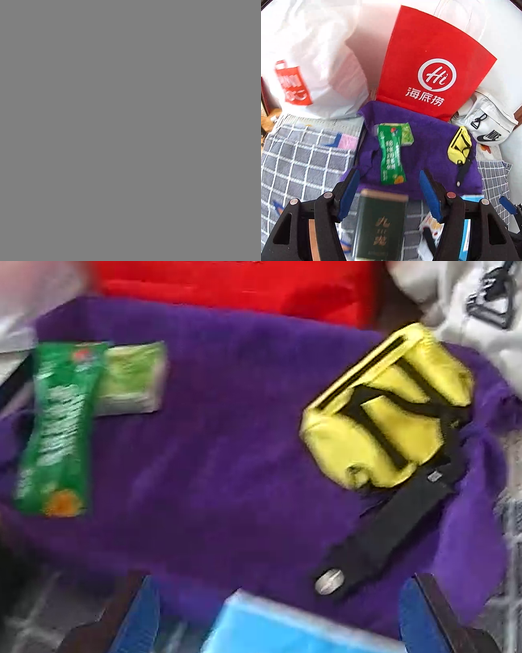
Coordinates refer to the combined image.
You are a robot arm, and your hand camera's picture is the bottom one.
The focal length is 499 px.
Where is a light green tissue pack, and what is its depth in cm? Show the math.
Pixel: (133, 377)
Edges: (102, 380), (166, 380)
Apparent size = 166 - 102 = 64 px
Real size ≈ 4.5 cm
Depth = focal length · real size / apparent size = 499 · 4.5 / 64 = 35.1 cm
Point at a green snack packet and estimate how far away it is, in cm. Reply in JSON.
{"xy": [56, 430], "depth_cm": 30.9}
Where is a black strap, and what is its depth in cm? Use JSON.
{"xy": [383, 535], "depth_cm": 25.6}
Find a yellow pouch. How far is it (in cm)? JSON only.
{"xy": [391, 406], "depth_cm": 27.4}
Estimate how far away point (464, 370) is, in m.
0.293
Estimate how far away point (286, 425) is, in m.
0.319
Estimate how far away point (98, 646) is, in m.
0.082
